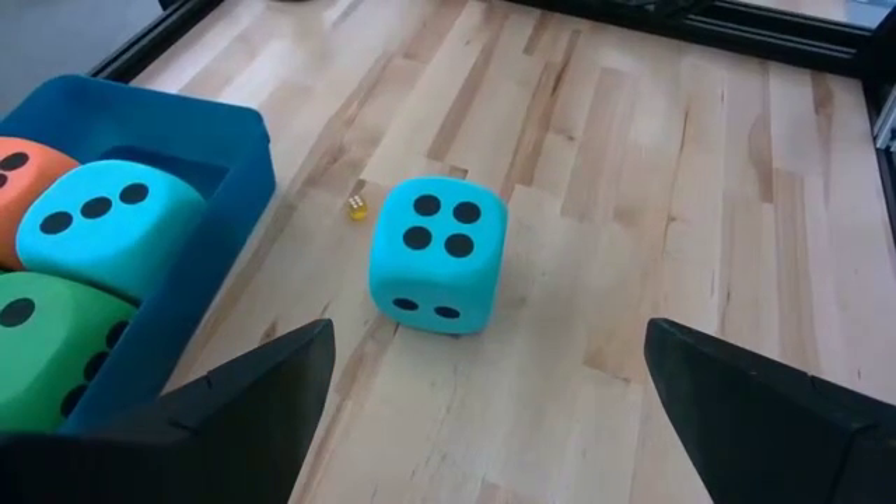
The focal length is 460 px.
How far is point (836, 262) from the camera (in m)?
0.369
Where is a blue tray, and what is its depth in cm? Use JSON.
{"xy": [101, 119], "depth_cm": 38.5}
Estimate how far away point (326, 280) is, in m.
0.345
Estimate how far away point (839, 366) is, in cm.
32.1
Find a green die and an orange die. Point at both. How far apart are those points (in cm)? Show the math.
Green die: pixel (60, 315), depth ≈ 23.9 cm
Orange die: pixel (35, 163), depth ≈ 29.1 cm
Gap across the image ≈ 11.1 cm
Depth gap = 29.1 - 23.9 = 5.2 cm
Total distance = √(gap across the image² + depth gap²) = √(11.1² + 5.2²) = 12.3 cm
